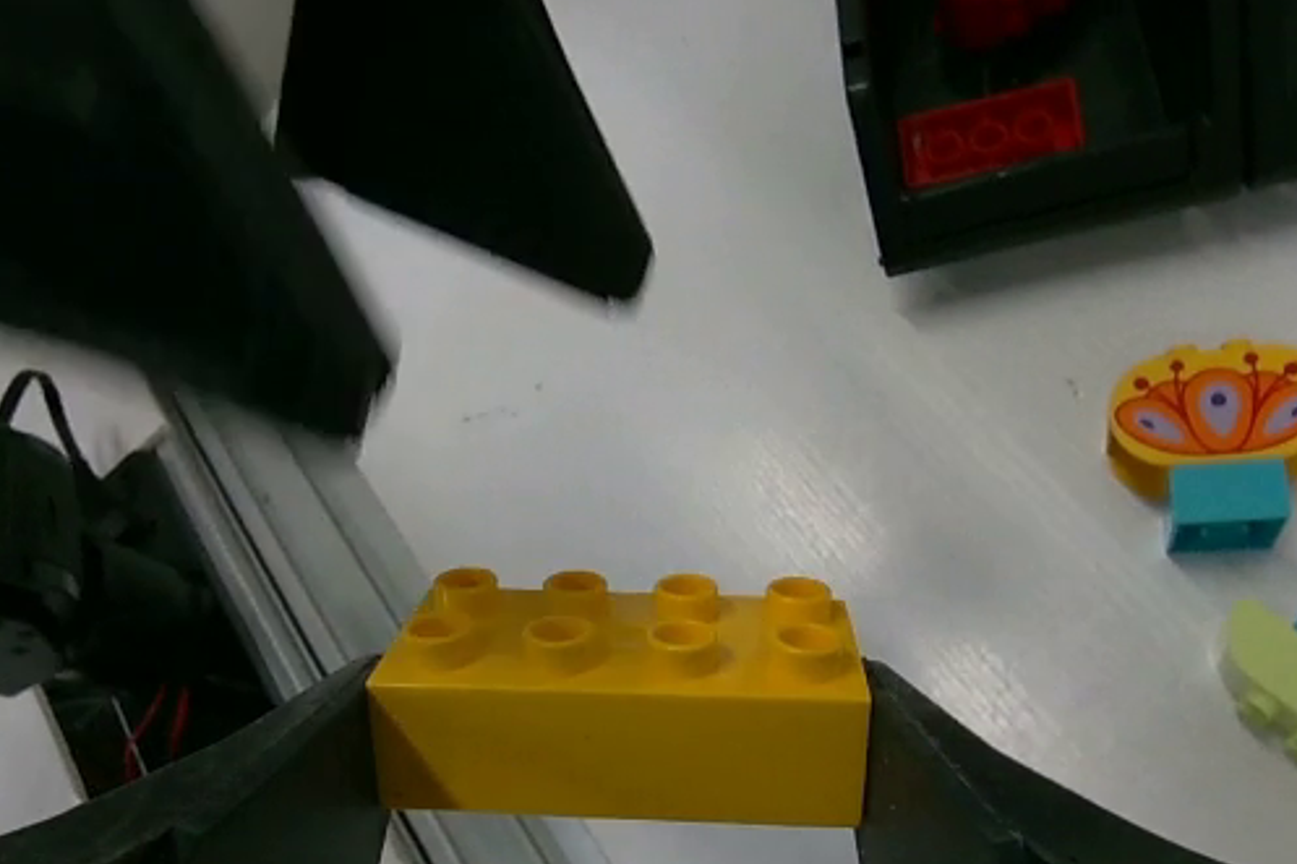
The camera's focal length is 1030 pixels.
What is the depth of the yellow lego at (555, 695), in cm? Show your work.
Physical size ~ 6.2 cm
Edges: (369, 691), (867, 703)
Size in pixels = sqrt((867 - 369)**2 + (703 - 691)**2) = 498 px
Distance from the camera = focal length * physical size / size in pixels = 1030 * 6.2 / 498 = 12.8 cm
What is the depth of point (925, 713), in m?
0.12
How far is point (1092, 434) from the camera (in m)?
0.36
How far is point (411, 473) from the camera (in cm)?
46.2
